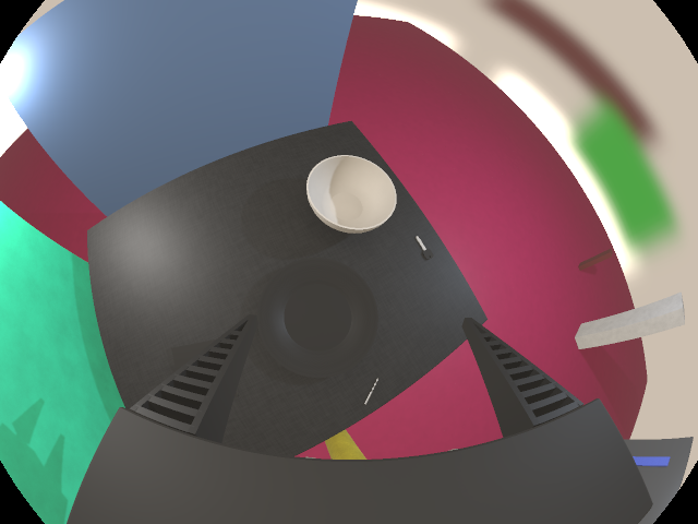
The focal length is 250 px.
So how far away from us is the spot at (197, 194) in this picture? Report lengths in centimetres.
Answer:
42.3 centimeters
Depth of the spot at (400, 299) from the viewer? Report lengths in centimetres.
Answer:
43.8 centimeters
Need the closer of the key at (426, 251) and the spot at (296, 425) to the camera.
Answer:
the spot at (296, 425)
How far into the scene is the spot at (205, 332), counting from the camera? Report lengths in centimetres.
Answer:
34.8 centimeters
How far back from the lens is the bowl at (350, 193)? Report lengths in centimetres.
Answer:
48.8 centimeters
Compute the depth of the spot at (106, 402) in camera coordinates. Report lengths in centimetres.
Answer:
28.3 centimeters
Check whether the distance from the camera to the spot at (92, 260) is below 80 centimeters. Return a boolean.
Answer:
true
